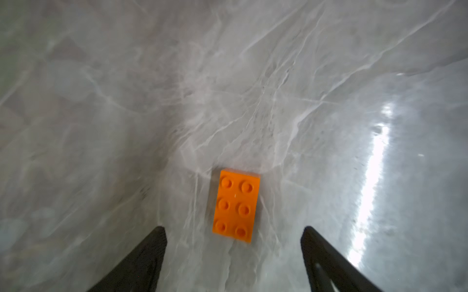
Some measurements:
Prompt: I'm trying to figure out if the table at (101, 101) or the orange brick is closer to the camera. Which?
Response: The orange brick is nearer.

Prompt: the orange brick how wide
Response: Just about 3.2 cm.

Prompt: How long does the orange brick measure from end to end?
Response: Probably 4.9 cm.

